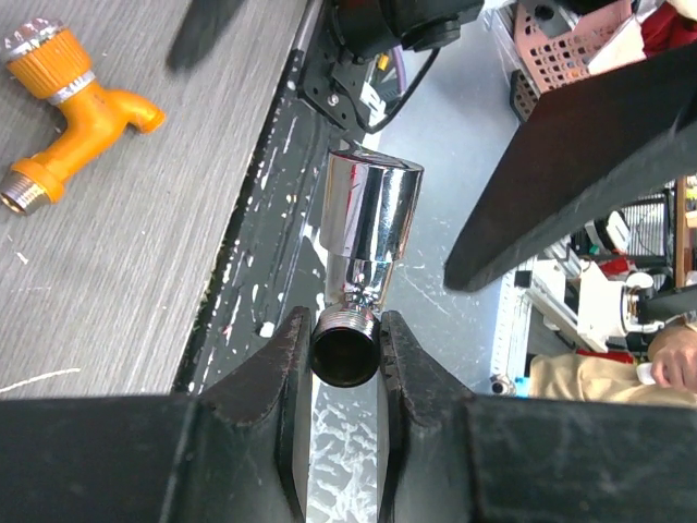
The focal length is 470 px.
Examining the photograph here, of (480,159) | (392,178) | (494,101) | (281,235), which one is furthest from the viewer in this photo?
(494,101)

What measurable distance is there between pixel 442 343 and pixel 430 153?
0.779ft

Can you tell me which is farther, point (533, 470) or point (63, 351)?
point (63, 351)

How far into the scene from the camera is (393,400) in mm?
79

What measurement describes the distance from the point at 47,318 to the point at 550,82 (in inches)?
31.87

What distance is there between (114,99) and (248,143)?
11.7 centimetres

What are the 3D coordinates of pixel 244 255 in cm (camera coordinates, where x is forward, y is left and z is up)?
(37.4, 8.3, 0.5)

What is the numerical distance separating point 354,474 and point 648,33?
0.740 meters

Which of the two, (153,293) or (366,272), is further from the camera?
(153,293)

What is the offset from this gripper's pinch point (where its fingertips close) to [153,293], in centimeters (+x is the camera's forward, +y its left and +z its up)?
(16.8, 12.9, -0.3)

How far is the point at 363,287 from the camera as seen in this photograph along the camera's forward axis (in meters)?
0.143

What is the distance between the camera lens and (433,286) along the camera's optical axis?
22.70 inches

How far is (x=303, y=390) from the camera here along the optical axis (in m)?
0.101

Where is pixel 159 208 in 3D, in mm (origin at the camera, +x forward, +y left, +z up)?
(323, 130, 36)

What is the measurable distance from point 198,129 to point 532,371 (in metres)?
0.849

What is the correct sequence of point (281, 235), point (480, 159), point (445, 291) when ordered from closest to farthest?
1. point (281, 235)
2. point (445, 291)
3. point (480, 159)

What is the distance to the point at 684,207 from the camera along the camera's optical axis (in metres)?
2.620

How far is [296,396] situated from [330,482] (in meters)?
0.386

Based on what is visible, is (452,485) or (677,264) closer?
(452,485)

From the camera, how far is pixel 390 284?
1.677ft

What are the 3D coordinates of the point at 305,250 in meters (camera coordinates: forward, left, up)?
(0.420, 0.038, 0.010)

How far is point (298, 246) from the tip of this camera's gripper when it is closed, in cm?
27.0

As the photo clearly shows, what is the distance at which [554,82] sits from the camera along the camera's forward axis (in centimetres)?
79.0

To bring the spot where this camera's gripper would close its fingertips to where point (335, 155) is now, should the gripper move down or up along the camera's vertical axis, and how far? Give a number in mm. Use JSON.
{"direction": "up", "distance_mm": 50}

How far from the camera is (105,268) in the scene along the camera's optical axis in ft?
0.966

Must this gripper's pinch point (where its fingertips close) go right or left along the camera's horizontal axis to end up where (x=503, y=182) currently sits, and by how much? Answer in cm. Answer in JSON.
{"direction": "right", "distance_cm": 5.0}

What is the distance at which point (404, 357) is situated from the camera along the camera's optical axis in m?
0.101
